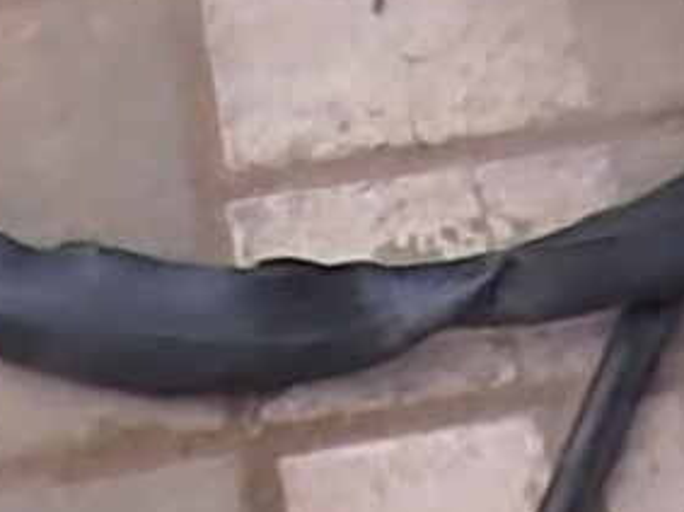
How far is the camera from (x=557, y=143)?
63.8 cm

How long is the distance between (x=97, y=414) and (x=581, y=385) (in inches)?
6.31

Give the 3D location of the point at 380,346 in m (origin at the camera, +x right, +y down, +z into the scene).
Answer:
(0.012, 0.029, 0.562)

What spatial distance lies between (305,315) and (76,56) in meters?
0.169

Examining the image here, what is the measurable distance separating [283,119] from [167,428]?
0.430 feet

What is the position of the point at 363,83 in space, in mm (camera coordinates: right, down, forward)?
(8, -65, 653)

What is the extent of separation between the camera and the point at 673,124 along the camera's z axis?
2.109 feet

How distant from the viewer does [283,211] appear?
62.2 centimetres

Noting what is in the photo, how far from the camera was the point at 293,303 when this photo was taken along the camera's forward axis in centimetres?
55.5

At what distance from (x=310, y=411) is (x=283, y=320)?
41 mm

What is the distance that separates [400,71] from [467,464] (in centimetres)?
16.2

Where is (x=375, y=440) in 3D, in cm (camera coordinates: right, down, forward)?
(1.1, 6.0, 57.7)

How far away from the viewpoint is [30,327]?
0.570 meters

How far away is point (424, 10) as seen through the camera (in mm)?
670

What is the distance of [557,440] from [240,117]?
0.555 feet

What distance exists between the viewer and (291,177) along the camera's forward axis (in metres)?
0.630

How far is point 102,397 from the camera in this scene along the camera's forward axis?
0.581 metres

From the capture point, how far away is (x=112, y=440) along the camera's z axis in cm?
57.6
